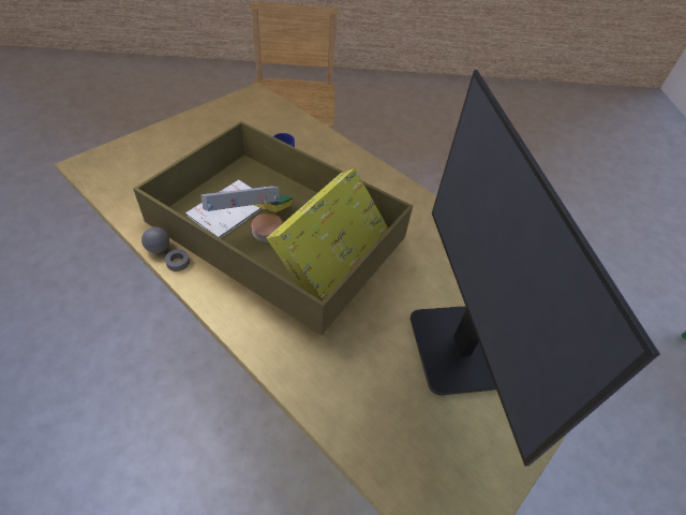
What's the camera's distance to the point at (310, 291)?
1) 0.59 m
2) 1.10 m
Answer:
2
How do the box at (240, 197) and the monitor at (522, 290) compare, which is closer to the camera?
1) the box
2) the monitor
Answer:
2
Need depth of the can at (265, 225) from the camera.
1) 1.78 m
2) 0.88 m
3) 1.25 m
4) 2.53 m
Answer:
3
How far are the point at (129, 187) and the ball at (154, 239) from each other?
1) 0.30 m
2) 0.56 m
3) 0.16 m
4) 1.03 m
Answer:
1
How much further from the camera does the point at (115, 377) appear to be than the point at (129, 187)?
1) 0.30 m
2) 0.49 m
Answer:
2
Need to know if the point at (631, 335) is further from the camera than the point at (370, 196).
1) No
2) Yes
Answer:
1
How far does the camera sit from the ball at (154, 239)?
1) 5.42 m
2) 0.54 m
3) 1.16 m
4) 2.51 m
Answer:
3
